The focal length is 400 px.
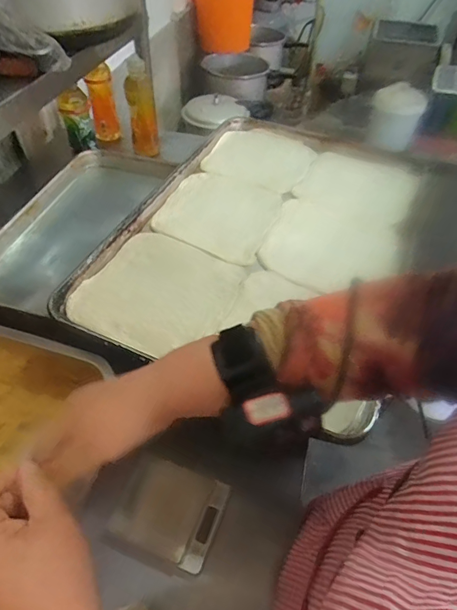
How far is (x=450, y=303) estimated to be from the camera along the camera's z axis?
0.867 ft

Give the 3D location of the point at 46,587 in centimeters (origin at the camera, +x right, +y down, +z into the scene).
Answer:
(-10.8, 16.8, 23.8)

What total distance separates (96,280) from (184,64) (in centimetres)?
175.7

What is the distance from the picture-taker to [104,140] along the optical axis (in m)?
1.12

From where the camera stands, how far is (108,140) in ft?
3.67

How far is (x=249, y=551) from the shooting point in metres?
0.81

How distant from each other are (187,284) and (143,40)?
68.4 centimetres

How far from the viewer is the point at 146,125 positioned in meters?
1.02

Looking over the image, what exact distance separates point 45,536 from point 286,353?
0.641ft

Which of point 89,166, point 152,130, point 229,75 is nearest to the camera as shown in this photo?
point 89,166

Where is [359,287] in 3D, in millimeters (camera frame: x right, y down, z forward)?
(99, -13, 305)

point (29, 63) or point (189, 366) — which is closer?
point (189, 366)

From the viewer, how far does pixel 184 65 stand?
190.8 cm

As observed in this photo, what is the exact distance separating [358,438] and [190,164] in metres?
0.54

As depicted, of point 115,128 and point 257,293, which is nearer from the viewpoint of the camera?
point 257,293

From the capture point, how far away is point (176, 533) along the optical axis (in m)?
0.48

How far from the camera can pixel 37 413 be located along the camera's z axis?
43.1 cm

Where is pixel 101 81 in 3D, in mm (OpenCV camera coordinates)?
(-320, -562, 1011)

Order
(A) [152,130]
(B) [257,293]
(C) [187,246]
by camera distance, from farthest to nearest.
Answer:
(A) [152,130], (C) [187,246], (B) [257,293]

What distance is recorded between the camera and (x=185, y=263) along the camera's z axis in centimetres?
57.9

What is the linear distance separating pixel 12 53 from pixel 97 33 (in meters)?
0.16

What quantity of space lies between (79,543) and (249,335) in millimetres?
180

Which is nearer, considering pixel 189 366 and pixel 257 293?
pixel 189 366
